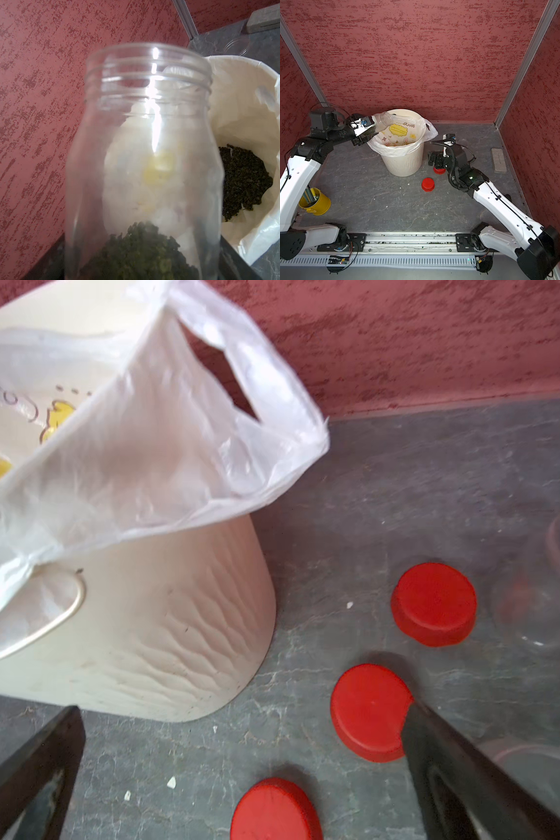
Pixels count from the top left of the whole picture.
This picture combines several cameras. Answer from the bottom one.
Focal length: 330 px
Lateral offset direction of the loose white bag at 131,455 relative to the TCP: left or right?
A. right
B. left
B

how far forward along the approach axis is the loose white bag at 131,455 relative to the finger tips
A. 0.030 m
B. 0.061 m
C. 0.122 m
B

